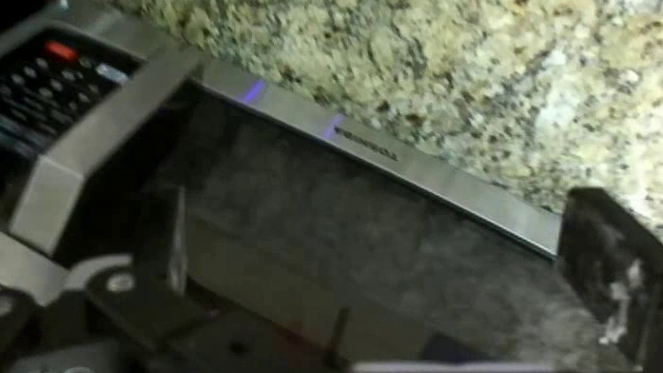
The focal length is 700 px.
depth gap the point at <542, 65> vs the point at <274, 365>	16 inches
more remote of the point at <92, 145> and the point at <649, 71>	The point at <649, 71>
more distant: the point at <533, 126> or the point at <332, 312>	The point at <332, 312>
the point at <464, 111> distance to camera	21 inches
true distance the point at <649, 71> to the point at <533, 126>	3 inches
